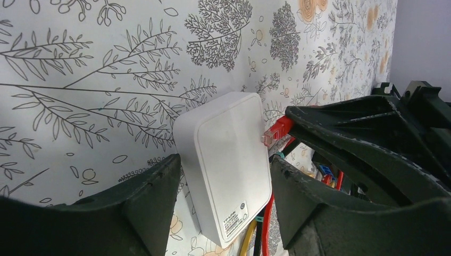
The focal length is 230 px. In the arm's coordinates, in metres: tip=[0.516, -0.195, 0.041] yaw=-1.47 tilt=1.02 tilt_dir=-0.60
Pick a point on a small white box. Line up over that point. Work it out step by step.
Small white box: at (218, 130)
Where the gripper would land: (221, 158)
Gap right in the image ≈ -0.003 m
Gap up in the image ≈ 0.019 m
Image right, in the arm's axes = (cos(yaw), sin(yaw)) = (cos(-1.47), sin(-1.47)) = (0.101, -0.995)
Image up, in the arm's axes = (-sin(yaw), cos(yaw)) = (0.995, 0.101)
Move = gap right * image right + gap up * image up = -0.003 * (0.101, -0.995) + 0.019 * (0.995, 0.101) = (0.019, 0.005) m
New position = tip + move = (0.516, -0.195) + (0.019, 0.005) = (0.535, -0.190) m
Length of the move = sqrt(0.019^2 + 0.005^2) = 0.01965 m
Lined up before the move (within 0.02 m)? 0.01965 < 0.02, so yes
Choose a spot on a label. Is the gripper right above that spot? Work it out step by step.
Label: at (239, 216)
Where the gripper would land: (221, 158)
Gap right in the image ≈ 0.021 m
Gap up in the image ≈ -0.050 m
Image right, in the arm's axes = (cos(yaw), sin(yaw)) = (cos(-1.47), sin(-1.47)) = (0.101, -0.995)
Image up, in the arm's axes = (-sin(yaw), cos(yaw)) = (0.995, 0.101)
Move = gap right * image right + gap up * image up = 0.021 * (0.101, -0.995) + (-0.050) * (0.995, 0.101) = (-0.048, -0.026) m
New position = tip + move = (0.516, -0.195) + (-0.048, -0.026) = (0.468, -0.221) m
Length of the move = sqrt((-0.048)^2 + (-0.026)^2) = 0.055 m
Lined up (within 0.02 m)? 0.055 >= 0.02, so no
